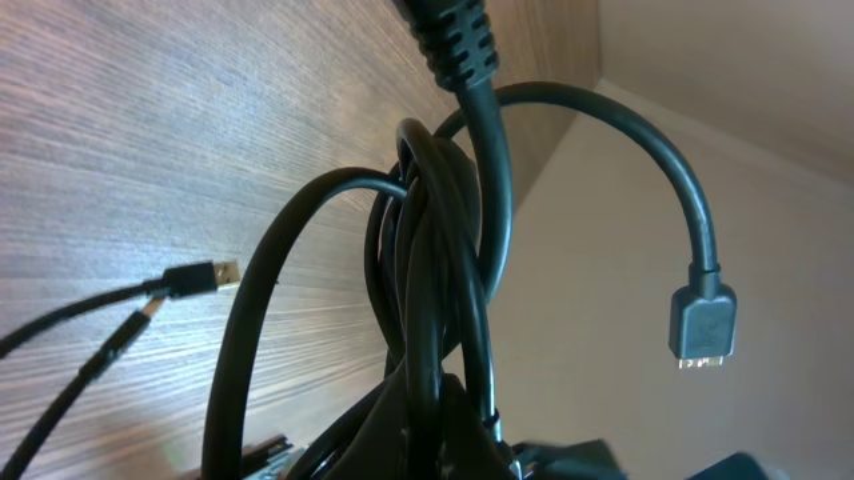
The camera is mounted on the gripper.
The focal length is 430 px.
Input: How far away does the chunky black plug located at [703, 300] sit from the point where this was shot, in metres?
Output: 0.147 metres
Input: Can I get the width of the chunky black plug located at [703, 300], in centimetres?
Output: 2.2 centimetres
